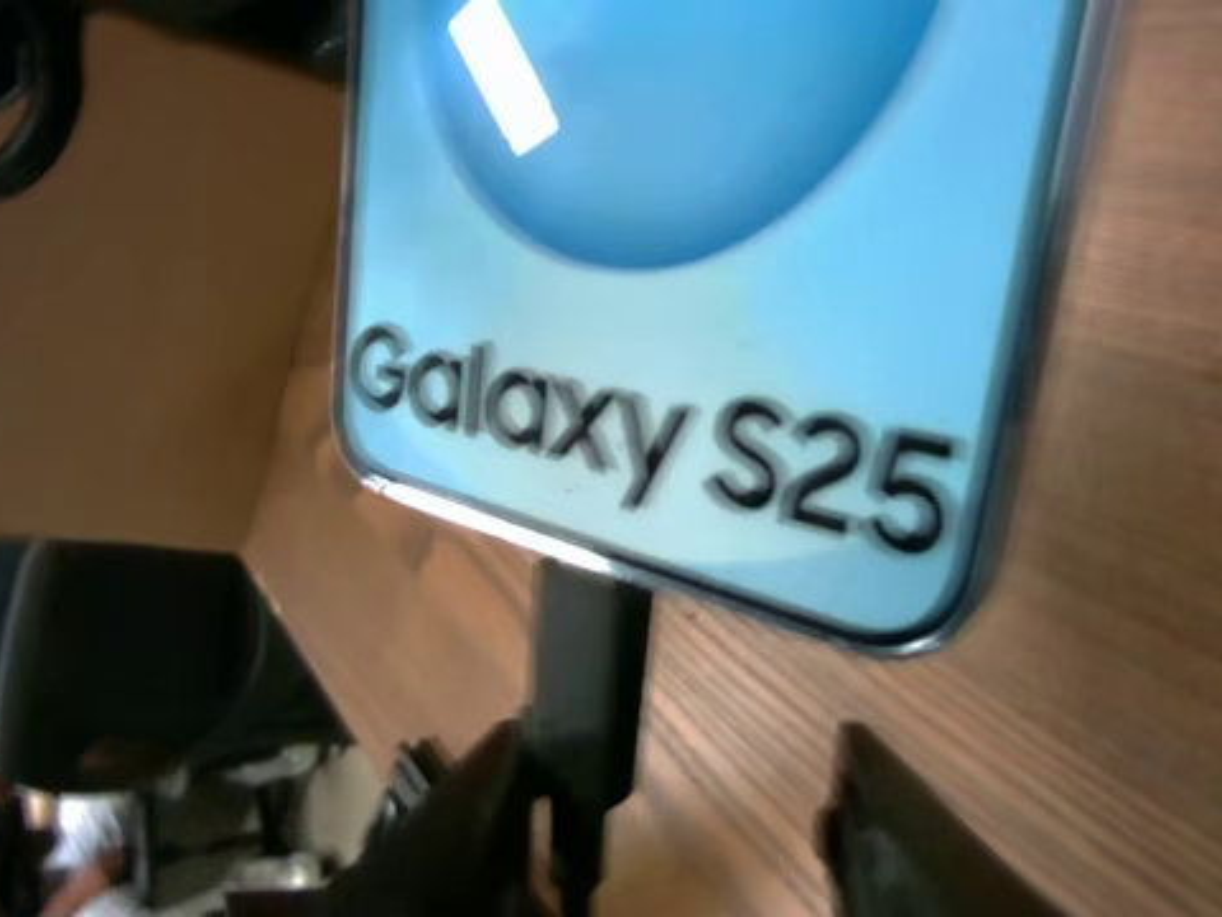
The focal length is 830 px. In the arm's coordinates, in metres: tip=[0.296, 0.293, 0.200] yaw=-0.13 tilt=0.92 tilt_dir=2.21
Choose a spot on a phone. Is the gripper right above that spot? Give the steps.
Phone: at (709, 202)
Where the gripper would land: (685, 759)
Error right in the image ≈ 0.029 m
Error up in the image ≈ 0.048 m
Image right, in the arm's axes = (cos(yaw), sin(yaw)) = (cos(-0.13), sin(-0.13)) = (0.992, -0.130)
Image up, in the arm's axes = (-sin(yaw), cos(yaw)) = (0.130, 0.992)
Move = error right × image right + error up × image up = 0.029 × (0.992, -0.130) + 0.048 × (0.130, 0.992) = (0.035, 0.044) m
New position = tip + move = (0.296, 0.293) + (0.035, 0.044) = (0.331, 0.337) m
Distance to move = √(0.035² + 0.044²) = 0.056 m
Lined up (within 0.02 m)? 0.056 ≥ 0.02, so no
